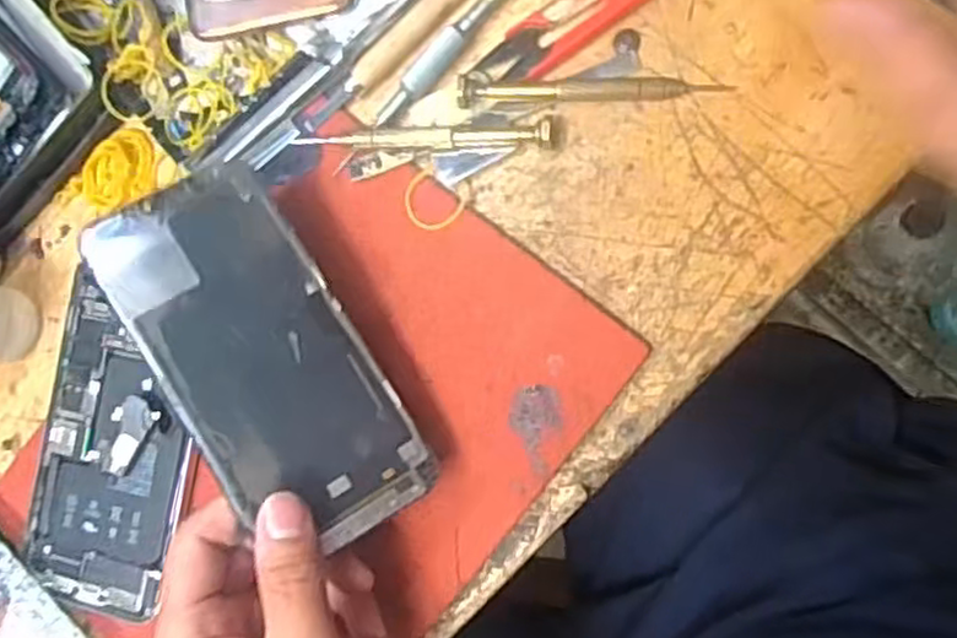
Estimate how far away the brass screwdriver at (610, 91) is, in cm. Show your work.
Opposite edges: (460, 98), (729, 86)
Physical span parallel to the image plane: about 11.1 cm
Apparent span = sqrt((729 - 460)^2 + (98 - 86)^2) = 269 px
Focal length: about 860 px
Depth = focal length * physical span / apparent span = 860 * 11.1 / 269 = 35.5 cm
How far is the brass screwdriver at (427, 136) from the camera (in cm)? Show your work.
Opposite edges: (297, 141), (559, 131)
Physical span parallel to the image plane: about 11.2 cm
Apparent span = sqrt((559 - 297)^2 + (141 - 131)^2) = 262 px
Depth = focal length * physical span / apparent span = 860 * 11.2 / 262 = 36.8 cm
